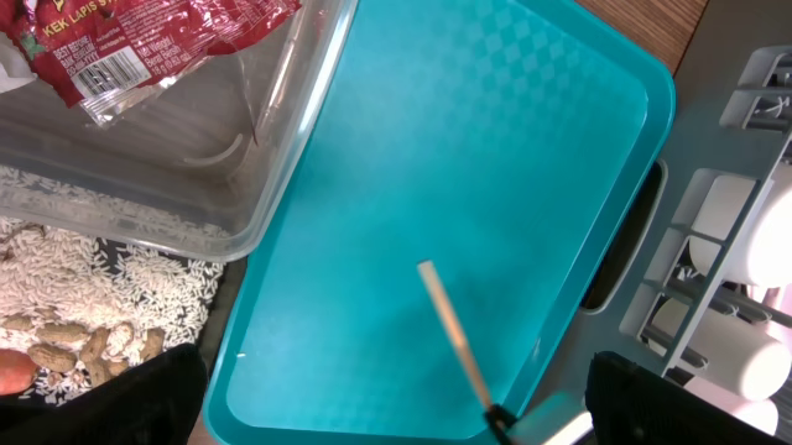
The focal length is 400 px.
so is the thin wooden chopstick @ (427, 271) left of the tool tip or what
no
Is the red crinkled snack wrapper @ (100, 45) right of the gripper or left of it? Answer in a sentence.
The side of the gripper that the red crinkled snack wrapper @ (100, 45) is on is the left.
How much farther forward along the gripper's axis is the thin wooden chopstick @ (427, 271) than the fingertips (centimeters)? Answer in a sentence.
The approach-axis offset between the TCP and the thin wooden chopstick @ (427, 271) is 21 centimeters.
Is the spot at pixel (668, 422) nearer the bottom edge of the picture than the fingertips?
Yes.
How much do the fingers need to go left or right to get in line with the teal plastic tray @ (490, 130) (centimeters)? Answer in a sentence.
The lateral offset of the teal plastic tray @ (490, 130) from the gripper fingertips is 7 centimeters right.
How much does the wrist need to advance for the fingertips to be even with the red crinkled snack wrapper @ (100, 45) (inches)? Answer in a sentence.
Only counting the approach direction, the red crinkled snack wrapper @ (100, 45) is forward of the fingertip plane by 6 inches.
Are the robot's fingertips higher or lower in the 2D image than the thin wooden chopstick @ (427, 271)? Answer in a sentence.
The robot's fingertips are lower in the 2D image.
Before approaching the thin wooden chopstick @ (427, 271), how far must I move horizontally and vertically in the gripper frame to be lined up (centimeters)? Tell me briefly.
Go 3 centimeters right and 11 centimeters down.
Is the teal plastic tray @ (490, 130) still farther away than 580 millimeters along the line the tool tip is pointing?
no
